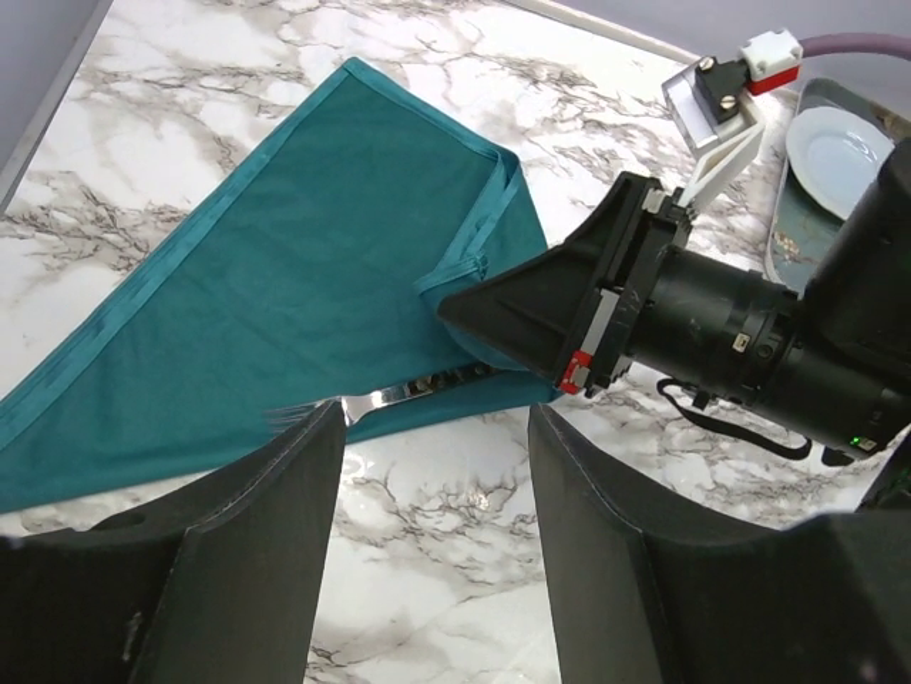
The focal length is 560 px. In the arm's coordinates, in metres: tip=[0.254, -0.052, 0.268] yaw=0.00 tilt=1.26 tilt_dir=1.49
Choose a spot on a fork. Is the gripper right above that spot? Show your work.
Fork: pixel (356, 405)
Going straight down, the gripper lands at: (360, 508)
Error right in the image ~ -0.007 m
Error up in the image ~ 0.071 m
Image right, in the arm's axes = (cos(yaw), sin(yaw)) = (cos(0.00), sin(0.00)) = (1.000, 0.000)
Image up, in the arm's axes = (-sin(yaw), cos(yaw)) = (0.000, 1.000)
Move = error right * image right + error up * image up = -0.007 * (1.000, 0.000) + 0.071 * (0.000, 1.000) = (-0.007, 0.071) m
Target = tip + move = (0.254, -0.052) + (-0.007, 0.071) = (0.247, 0.019) m
Length of the move = sqrt((-0.007)**2 + 0.071**2) = 0.071 m
Lined up (within 0.02 m)? 0.071 >= 0.02, so no
